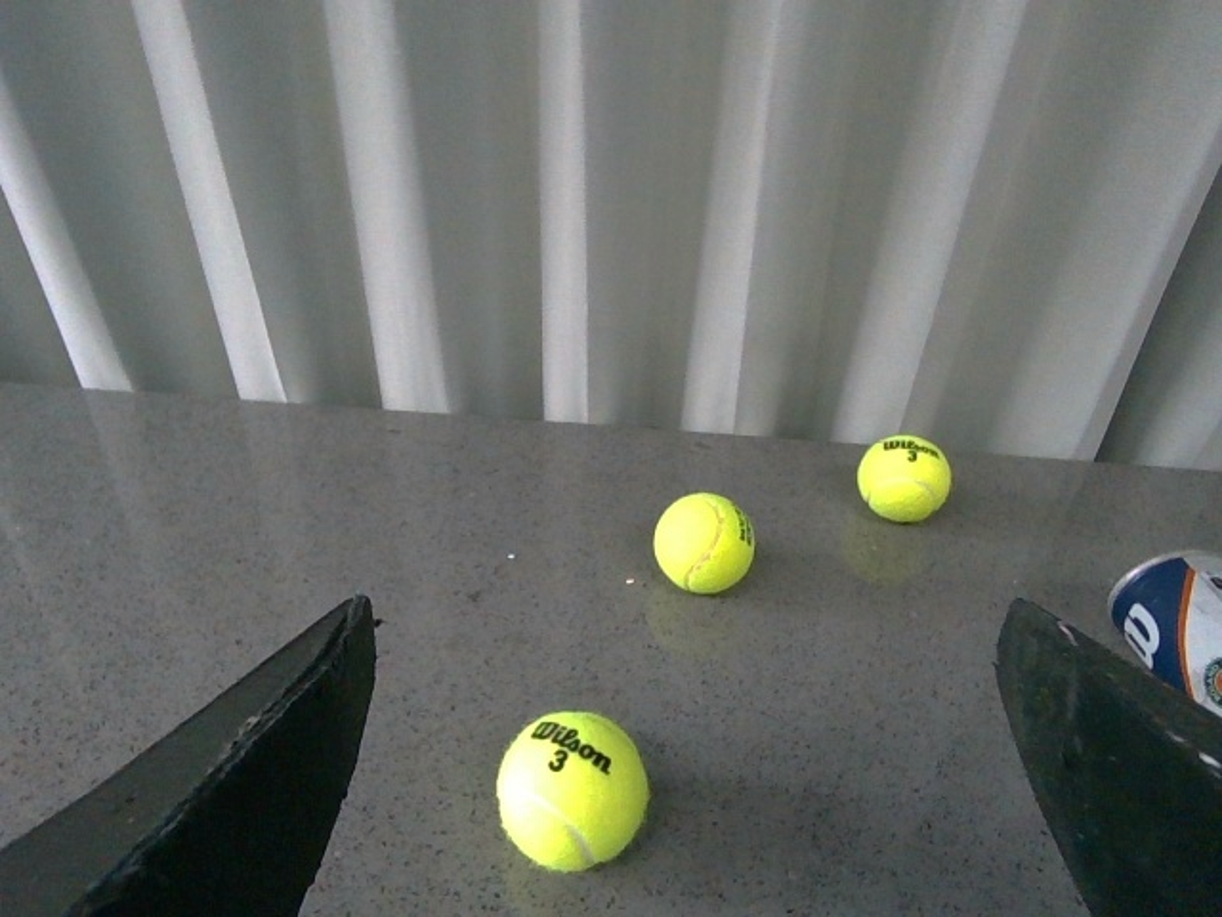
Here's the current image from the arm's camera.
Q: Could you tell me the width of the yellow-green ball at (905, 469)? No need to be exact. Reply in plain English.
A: Maybe 7 cm.
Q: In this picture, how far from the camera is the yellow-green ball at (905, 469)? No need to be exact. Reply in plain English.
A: Approximately 58 cm.
